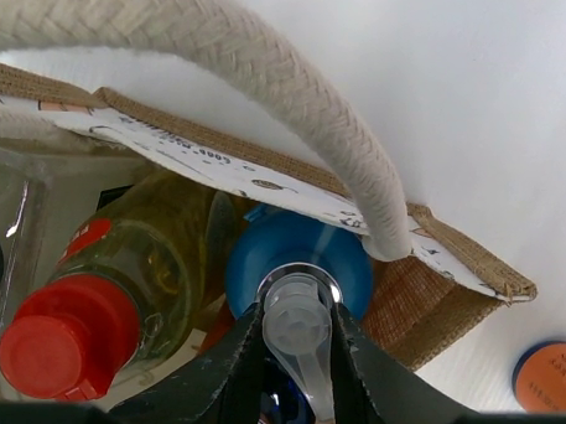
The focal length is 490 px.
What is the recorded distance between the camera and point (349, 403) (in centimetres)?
8.5

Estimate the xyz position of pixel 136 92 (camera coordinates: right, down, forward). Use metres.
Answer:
(-0.089, -0.073, 0.308)

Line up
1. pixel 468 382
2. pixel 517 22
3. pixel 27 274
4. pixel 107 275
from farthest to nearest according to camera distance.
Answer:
pixel 468 382, pixel 517 22, pixel 27 274, pixel 107 275

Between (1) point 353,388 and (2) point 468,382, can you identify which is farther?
(2) point 468,382

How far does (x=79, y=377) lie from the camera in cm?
11.4

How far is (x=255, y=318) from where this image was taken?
0.420ft

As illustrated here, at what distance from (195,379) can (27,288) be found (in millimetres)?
99

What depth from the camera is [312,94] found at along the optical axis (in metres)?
0.068

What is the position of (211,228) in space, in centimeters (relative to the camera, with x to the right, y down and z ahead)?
(-2.8, 0.7, 19.1)

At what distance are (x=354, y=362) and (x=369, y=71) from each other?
0.790ft

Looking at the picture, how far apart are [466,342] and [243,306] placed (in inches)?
8.22

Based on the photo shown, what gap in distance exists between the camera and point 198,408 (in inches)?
2.85

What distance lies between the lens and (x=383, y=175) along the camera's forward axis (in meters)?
0.087

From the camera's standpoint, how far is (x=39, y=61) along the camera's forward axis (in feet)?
1.005

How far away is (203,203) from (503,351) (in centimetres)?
24.1

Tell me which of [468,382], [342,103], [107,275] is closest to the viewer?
[342,103]

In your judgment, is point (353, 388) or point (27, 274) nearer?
point (353, 388)

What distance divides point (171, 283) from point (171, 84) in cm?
18.3

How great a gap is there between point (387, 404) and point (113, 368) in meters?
0.080

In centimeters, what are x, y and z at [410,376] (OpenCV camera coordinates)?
(2.4, 3.1, 8.9)

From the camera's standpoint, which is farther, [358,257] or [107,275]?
[358,257]

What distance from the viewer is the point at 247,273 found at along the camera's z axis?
17.2cm

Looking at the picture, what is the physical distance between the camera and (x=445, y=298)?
185 mm
